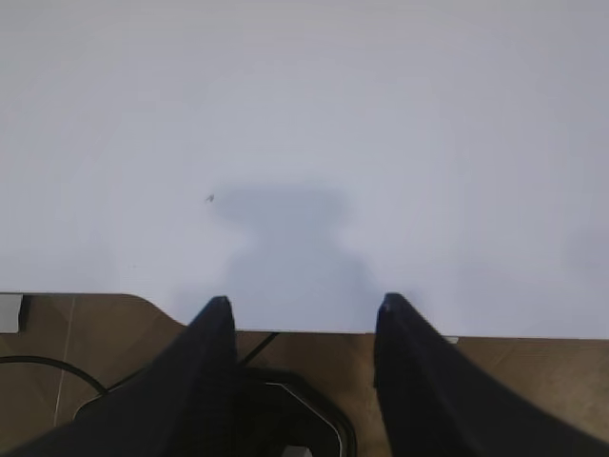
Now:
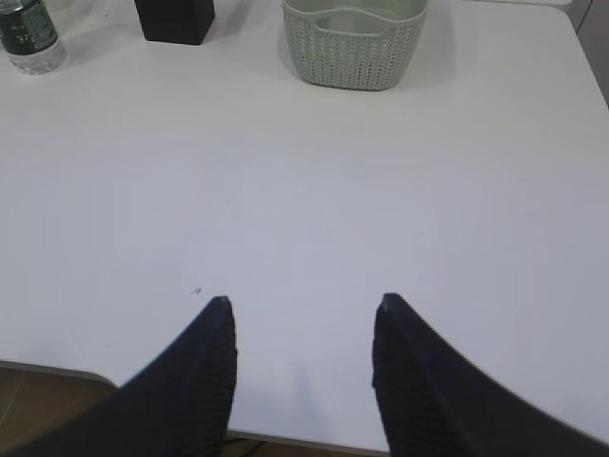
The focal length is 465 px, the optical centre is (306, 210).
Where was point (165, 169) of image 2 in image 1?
[146, 60]
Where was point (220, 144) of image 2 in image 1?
[201, 15]
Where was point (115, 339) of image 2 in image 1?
[140, 259]
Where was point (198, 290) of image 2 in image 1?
[210, 199]
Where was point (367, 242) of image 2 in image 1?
[384, 118]
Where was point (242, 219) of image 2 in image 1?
[242, 110]
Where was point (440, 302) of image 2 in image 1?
[468, 178]
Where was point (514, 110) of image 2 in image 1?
out of view
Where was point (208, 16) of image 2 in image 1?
out of view
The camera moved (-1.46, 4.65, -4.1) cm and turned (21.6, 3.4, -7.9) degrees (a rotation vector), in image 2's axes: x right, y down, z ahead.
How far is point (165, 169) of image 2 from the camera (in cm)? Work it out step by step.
Same point in image 1: (146, 60)
Lens distortion: small
Corrected for the turn = (146, 60) rotated by (-21.6, -3.4, 7.9) degrees = (134, 217)
Disparity in y = 217 − 169 = 48 px
Pixels from centre = 217 − 210 = 7 px
Depth = (focal length × move down − pixels from centre × move ahead) / disparity = (465 × 4.65 − 7 × (-4.1)) / 48 = (2162.25 − (-28.7)) / 48 = 2190.95 / 48 = 45.6 cm
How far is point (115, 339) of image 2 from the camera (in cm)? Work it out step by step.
Same point in image 1: (140, 259)
Lens distortion: small
Corrected for the turn = (140, 259) rotated by (-21.6, -3.4, 7.9) degrees = (68, 426)
Disparity in y = 426 − 339 = 87 px
Pixels from centre = 426 − 210 = 216 px
Depth = (focal length × move down − pixels from centre × move ahead) / disparity = (465 × 4.65 − 216 × (-4.1)) / 87 = (2162.25 − (-885.6)) / 87 = 3047.85 / 87 = 35.0 cm
